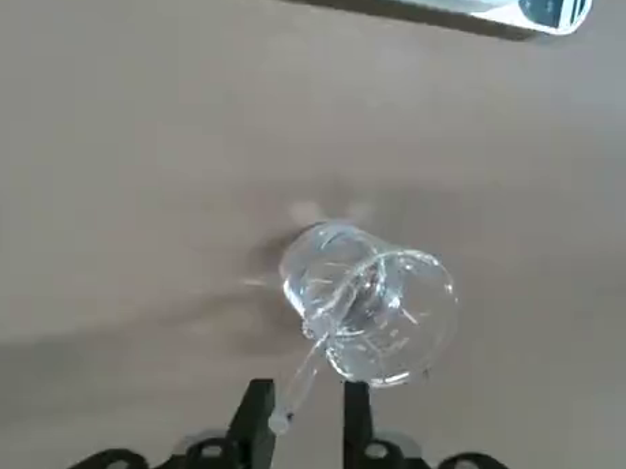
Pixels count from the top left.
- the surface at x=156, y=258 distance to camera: 24 centimeters
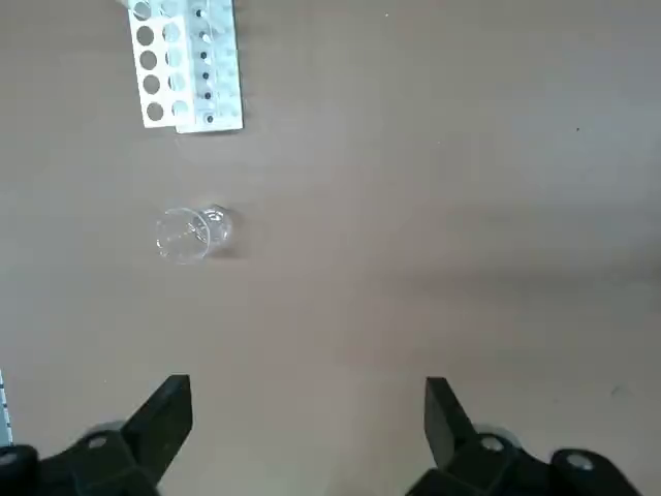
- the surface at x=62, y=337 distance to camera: 69 centimeters
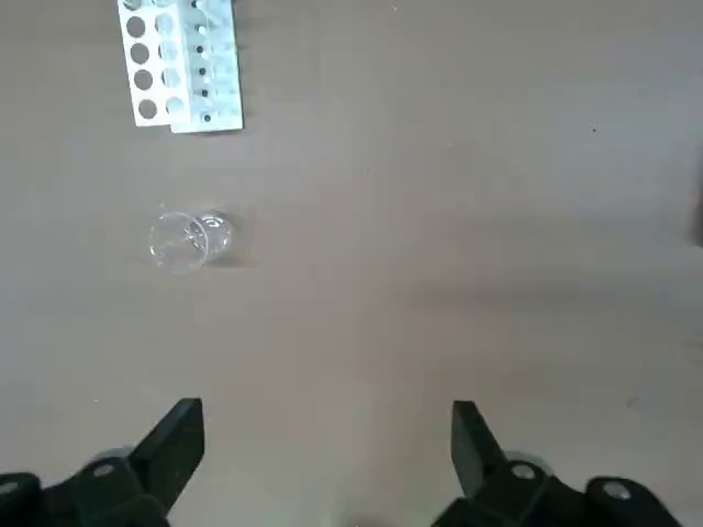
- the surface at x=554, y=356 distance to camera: 62 centimeters
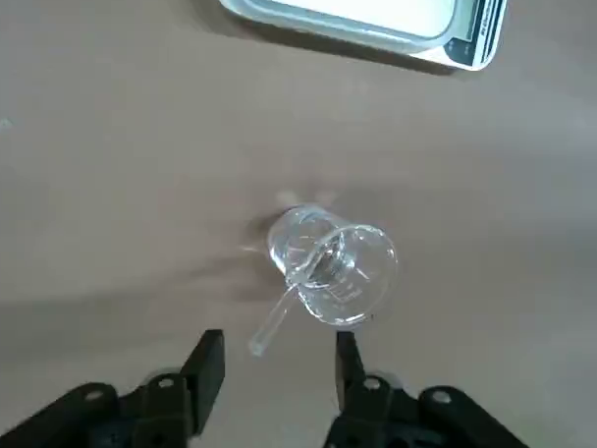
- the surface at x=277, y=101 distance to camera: 24 centimeters
